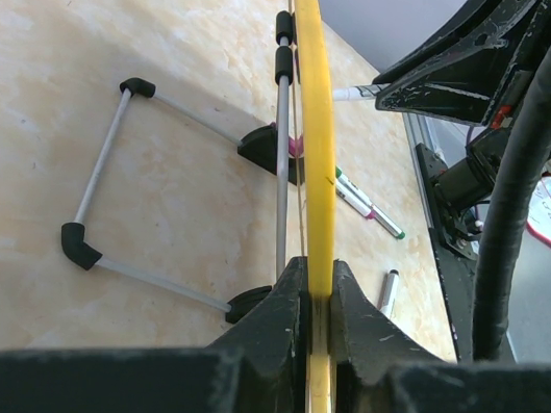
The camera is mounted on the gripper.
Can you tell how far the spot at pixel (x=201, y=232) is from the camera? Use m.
0.304 m.
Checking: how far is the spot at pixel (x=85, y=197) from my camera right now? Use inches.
10.3 in.
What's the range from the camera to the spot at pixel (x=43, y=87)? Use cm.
28.5 cm.
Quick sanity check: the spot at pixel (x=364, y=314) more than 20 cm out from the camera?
No.
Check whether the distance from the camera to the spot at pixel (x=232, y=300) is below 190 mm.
No.
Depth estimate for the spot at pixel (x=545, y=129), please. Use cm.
8.2 cm.
